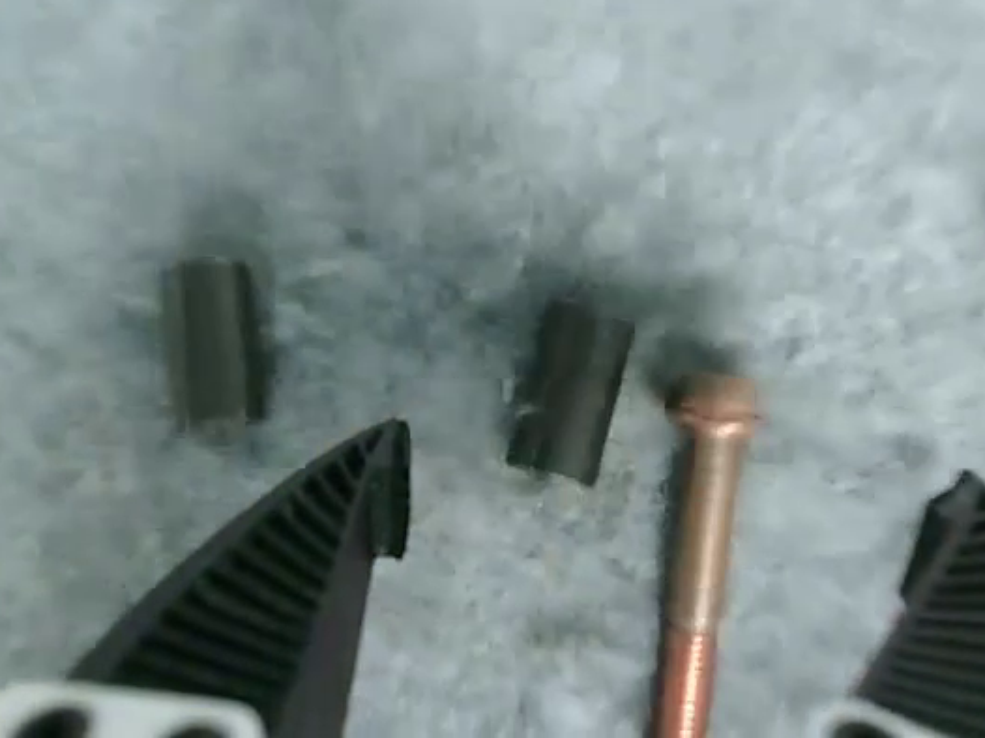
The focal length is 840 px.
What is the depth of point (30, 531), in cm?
17.0
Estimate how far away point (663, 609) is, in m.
0.155
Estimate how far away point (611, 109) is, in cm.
17.8
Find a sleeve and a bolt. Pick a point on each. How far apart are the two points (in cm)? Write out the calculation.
Sleeve: at (568, 386), depth ≈ 15.7 cm
Bolt: at (703, 534), depth ≈ 15.2 cm
Gap across the image ≈ 3.5 cm
Depth gap = 15.7 − 15.2 = 0.5 cm
Distance = √(gap across the image² + depth gap²) = √(3.5² + 0.5²) = 3.5 cm
